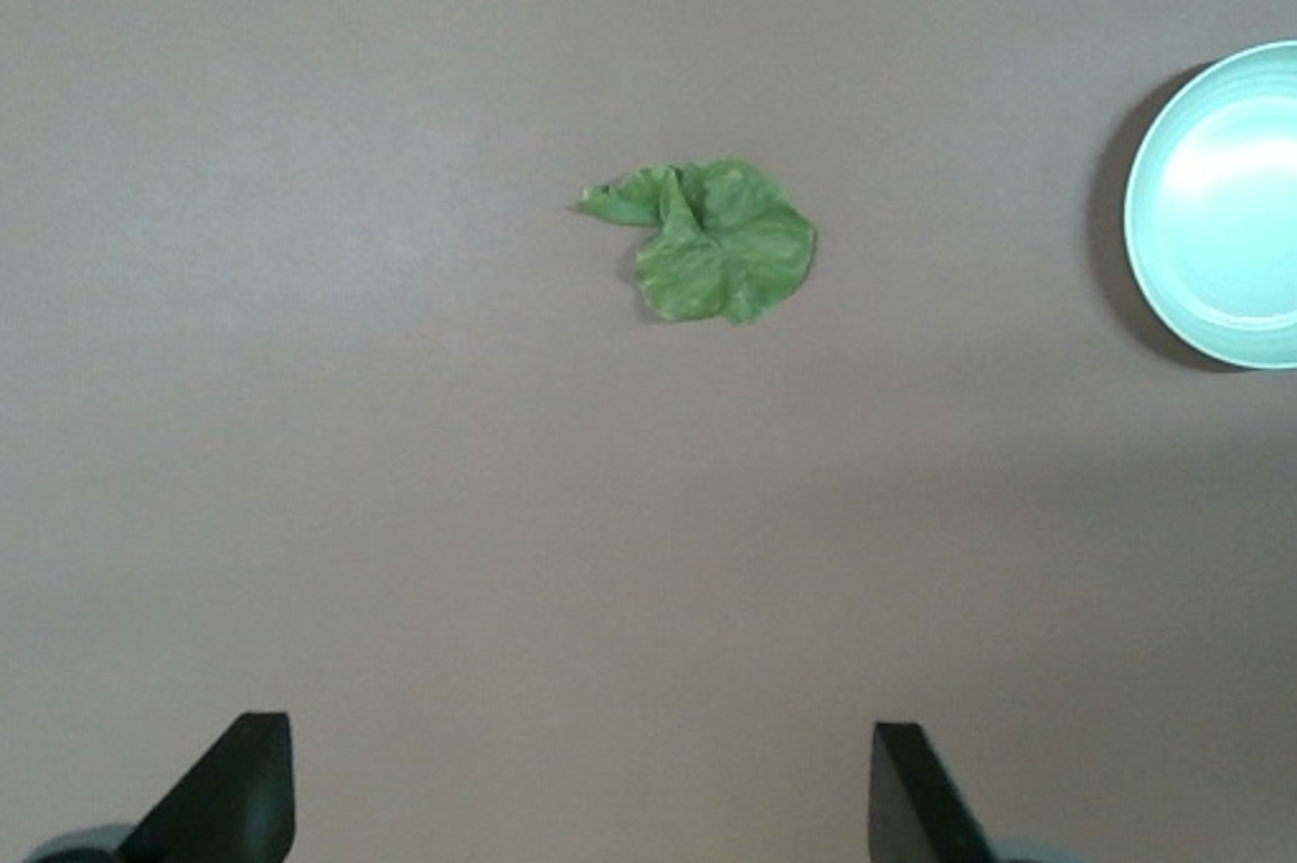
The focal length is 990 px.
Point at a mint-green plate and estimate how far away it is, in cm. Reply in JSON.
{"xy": [1288, 186], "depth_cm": 61.6}
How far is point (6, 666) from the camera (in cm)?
67.9
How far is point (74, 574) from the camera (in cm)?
66.9
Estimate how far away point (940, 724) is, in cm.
67.5
